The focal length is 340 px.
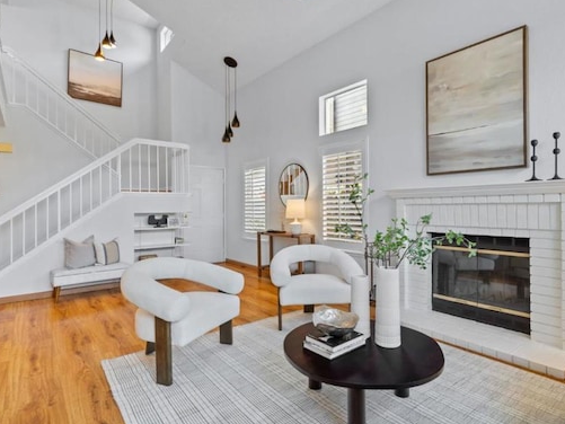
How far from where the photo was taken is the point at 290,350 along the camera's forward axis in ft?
6.40

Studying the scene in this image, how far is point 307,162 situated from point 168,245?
9.78 feet

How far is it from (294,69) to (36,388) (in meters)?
5.04

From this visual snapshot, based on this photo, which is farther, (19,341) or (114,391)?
(19,341)

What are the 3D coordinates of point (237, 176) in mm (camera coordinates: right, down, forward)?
(-893, -711, 6963)

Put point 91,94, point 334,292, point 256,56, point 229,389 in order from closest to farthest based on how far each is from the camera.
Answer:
1. point 229,389
2. point 334,292
3. point 256,56
4. point 91,94

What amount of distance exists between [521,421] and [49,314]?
14.8 ft

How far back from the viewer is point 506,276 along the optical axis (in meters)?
3.06

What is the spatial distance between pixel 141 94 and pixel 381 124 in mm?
5545

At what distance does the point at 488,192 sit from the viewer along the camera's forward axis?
2.99 metres

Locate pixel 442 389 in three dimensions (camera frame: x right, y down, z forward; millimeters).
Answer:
(1031, 1142, 2132)

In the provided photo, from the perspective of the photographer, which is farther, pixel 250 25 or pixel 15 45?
pixel 15 45

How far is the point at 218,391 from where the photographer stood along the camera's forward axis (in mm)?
2220

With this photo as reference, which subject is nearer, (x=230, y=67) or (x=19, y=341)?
(x=19, y=341)

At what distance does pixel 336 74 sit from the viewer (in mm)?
4760

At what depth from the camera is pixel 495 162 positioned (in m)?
3.07

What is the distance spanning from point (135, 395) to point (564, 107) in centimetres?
379

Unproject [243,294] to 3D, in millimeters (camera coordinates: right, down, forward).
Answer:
(-521, 1113, 4614)

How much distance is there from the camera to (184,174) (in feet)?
20.8

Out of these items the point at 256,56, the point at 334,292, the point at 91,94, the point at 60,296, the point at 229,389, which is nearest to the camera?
the point at 229,389

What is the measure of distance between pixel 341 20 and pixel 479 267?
3515 millimetres

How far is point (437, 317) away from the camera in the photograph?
339cm

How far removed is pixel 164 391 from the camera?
7.35 ft
